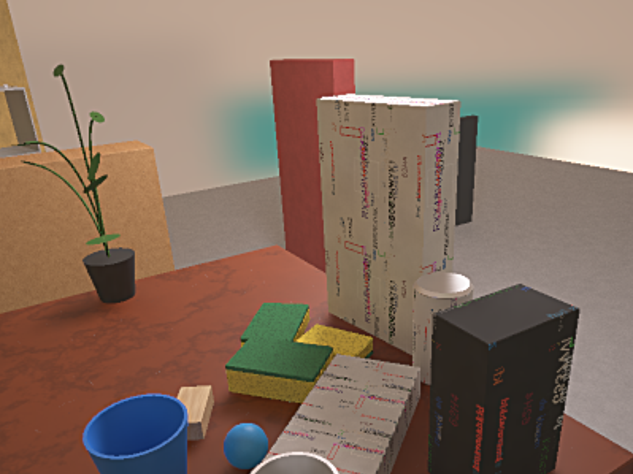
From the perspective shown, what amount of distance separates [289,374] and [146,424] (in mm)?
161

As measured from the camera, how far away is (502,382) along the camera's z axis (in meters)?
0.408

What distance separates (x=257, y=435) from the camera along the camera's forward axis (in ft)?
1.655

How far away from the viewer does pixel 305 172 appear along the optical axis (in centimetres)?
280.4

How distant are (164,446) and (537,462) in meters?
0.324

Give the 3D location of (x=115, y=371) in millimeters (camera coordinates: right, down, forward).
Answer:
(-259, 174, 696)

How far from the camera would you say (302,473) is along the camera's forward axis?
0.412 meters

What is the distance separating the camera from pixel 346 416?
51.9cm

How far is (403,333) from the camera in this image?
2.269 ft

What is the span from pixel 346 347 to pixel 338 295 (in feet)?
0.419

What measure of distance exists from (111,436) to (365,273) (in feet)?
1.215

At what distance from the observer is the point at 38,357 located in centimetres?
74.3

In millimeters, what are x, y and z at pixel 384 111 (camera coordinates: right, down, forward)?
(77, -140, 627)

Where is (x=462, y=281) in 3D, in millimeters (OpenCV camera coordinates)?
(164, 50, 605)

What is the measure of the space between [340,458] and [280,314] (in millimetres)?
319

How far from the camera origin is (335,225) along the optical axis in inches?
29.61

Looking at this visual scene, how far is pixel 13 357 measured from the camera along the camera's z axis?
0.747m
